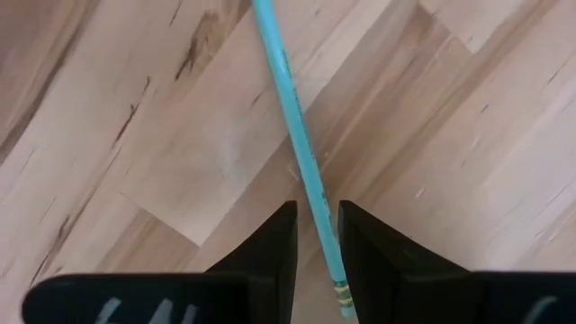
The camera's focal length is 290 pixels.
> Q: distance between the surface at (11, 112) and the teal pencil at (297, 154), in centimeters?
~11.9 centimetres
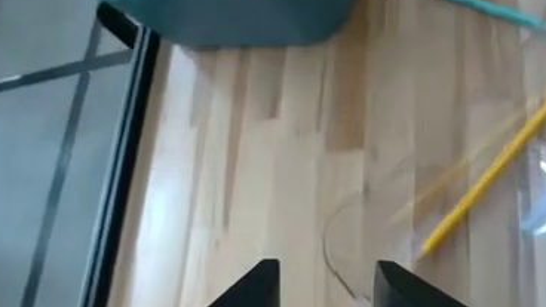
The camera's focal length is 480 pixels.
> Q: distance between the surface at (208, 0) and the surface at (373, 209), in centimeters?
~24.5 centimetres
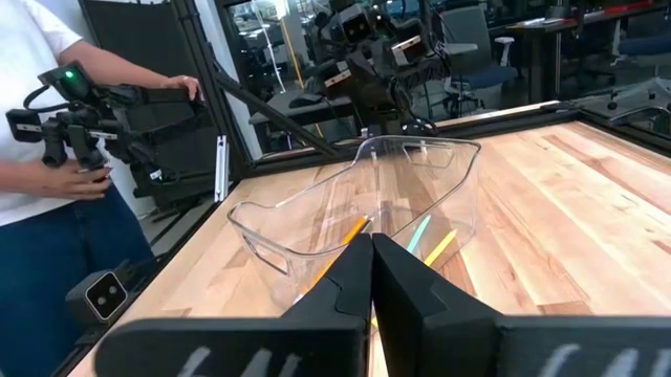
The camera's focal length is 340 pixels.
> Q: distance between the person at (42, 179) and the surface at (586, 80), in centimeters?
~421.7 centimetres
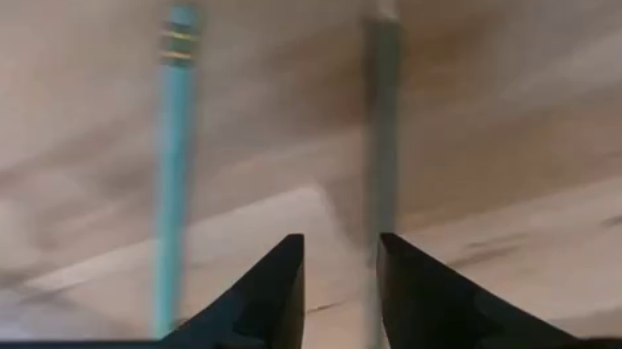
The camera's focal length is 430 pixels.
> Q: distance between the dark pen at (383, 137) and the teal pencil at (176, 149), in centimeters?
~8.2 centimetres
